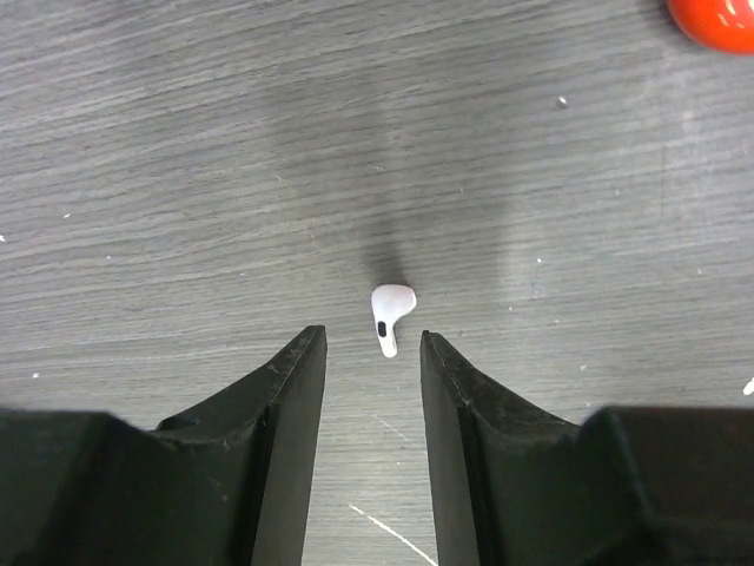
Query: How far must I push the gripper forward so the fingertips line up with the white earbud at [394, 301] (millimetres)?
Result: approximately 23 mm
